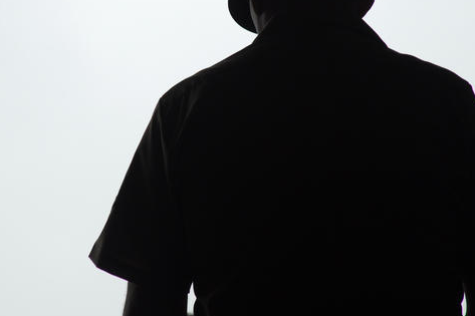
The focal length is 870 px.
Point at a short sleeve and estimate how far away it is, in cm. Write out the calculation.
Pixel: (146, 221)
Edges: (144, 283), (158, 102)
Size in pixels = √((158 - 144)² + (283 - 102)²) = 182 px
Real size ≈ 27.4 cm
Depth = focal length · real size / size in pixels = 870 · 27.4 / 182 = 131.0 cm
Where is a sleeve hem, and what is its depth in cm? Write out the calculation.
Pixel: (134, 273)
Edges: (89, 258), (189, 291)
Size in pixels = √((189 - 89)² + (291 - 258)²) = 105 px
Real size ≈ 15.7 cm
Depth = focal length · real size / size in pixels = 870 · 15.7 / 105 = 130.1 cm
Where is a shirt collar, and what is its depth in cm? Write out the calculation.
Pixel: (313, 29)
Edges: (263, 29), (375, 31)
Size in pixels = √((375 - 263)² + (31 - 29)²) = 112 px
Real size ≈ 18.0 cm
Depth = focal length · real size / size in pixels = 870 · 18.0 / 112 = 139.8 cm
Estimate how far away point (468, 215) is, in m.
1.321
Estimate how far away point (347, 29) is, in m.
1.409
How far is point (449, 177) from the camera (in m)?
1.297
